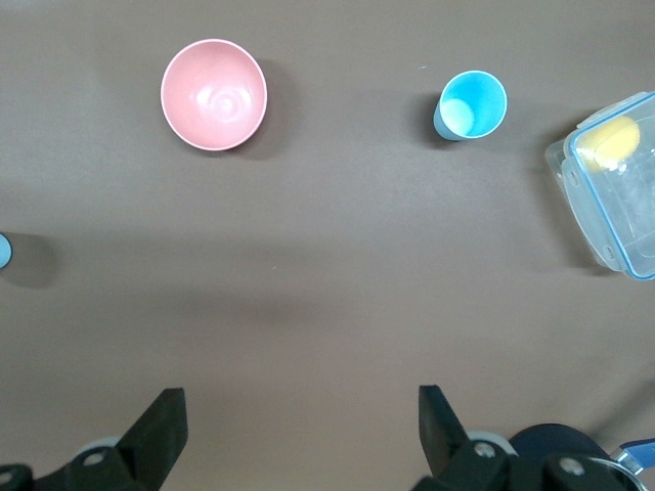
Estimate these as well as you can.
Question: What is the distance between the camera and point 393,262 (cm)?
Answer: 56.2

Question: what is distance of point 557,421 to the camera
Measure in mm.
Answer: 579

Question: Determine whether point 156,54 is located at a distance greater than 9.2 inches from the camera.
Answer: yes

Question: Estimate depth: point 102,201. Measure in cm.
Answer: 56.9

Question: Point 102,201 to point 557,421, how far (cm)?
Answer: 74.0

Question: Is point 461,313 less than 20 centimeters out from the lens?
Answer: no

